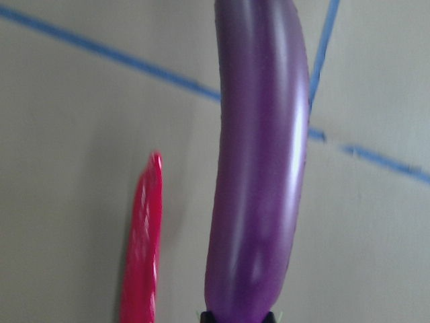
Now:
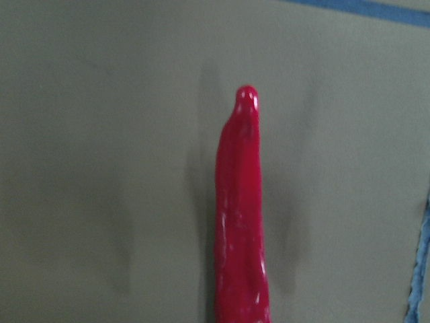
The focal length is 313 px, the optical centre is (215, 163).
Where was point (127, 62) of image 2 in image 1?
[85, 109]
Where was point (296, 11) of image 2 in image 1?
[201, 95]
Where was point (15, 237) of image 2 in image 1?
out of view
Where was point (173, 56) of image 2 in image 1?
[117, 109]
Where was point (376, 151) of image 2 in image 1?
hidden
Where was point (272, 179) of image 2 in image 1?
[170, 198]
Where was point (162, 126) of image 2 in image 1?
[103, 154]
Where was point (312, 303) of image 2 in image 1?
[185, 281]
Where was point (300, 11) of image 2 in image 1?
[203, 95]
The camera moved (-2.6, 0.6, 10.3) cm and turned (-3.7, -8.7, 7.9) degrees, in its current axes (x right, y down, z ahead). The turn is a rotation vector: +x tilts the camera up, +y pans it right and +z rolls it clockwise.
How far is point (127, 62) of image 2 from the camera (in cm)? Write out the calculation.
Same point in image 1: (85, 109)
Lens distortion: small
With the camera's turn undone = (85, 109) rotated by (3.7, 8.7, -7.9) degrees = (129, 106)
Shift in y = 106 - 62 = 44 px
Pixels from centre = 106 - 163 = -57 px
Depth = (focal length * move down - pixels from centre * move ahead) / shift = (313 * 0.6 - (-57) * 10.3) / 44 = (187.8 - (-587.1)) / 44 = 774.9 / 44 = 17.6 cm
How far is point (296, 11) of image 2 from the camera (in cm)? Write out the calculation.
Same point in image 1: (201, 95)
Lens distortion: small
With the camera's turn undone = (201, 95) rotated by (3.7, 8.7, -7.9) degrees = (238, 73)
Shift in y = 73 - 11 = 62 px
Pixels from centre = 73 - 163 = -90 px
Depth = (focal length * move down - pixels from centre * move ahead) / shift = (313 * 0.6 - (-90) * 10.3) / 62 = (187.8 - (-927)) / 62 = 1114.8 / 62 = 18.0 cm
